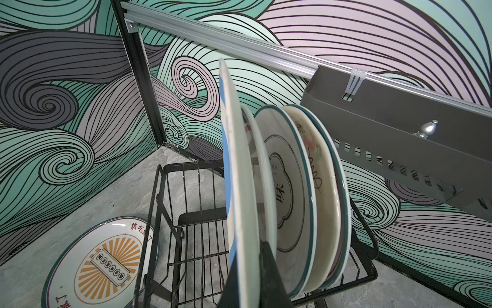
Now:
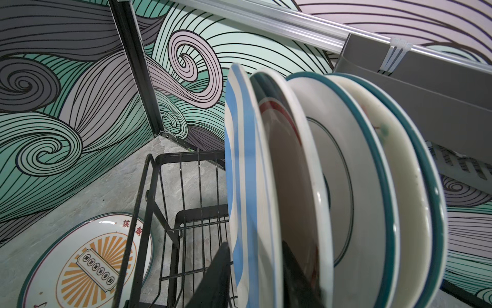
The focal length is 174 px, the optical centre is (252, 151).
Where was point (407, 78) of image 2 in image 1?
[366, 100]
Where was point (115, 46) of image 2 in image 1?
[125, 69]
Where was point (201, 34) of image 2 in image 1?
[200, 59]
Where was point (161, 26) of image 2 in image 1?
[165, 52]
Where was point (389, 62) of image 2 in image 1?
[351, 87]
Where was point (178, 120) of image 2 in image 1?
[180, 132]
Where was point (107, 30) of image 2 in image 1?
[118, 57]
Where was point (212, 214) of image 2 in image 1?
[210, 217]
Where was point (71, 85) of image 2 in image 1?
[87, 105]
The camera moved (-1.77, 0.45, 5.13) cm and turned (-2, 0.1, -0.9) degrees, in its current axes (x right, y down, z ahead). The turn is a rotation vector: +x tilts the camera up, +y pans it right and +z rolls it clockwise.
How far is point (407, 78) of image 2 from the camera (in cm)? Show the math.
Same point in image 1: (366, 100)
Lens distortion: small
With the camera's turn undone = (366, 100) rotated by (2, -0.1, 0.9) degrees = (368, 95)
Disparity in x = 368 - 407 = -39 px
Pixels from centre = 368 - 252 = 116 px
Depth = (focal length * move right - pixels from centre * move ahead) / disparity = (174 * (-1.77) - 116 * 5.13) / (-39) = (-307.98 - 595.08) / (-39) = -903.06 / (-39) = 23.2 cm
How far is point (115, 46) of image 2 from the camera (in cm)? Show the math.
Same point in image 1: (125, 69)
Lens distortion: small, but non-square pixels can throw off triangulation
Depth ~ 42.4 cm
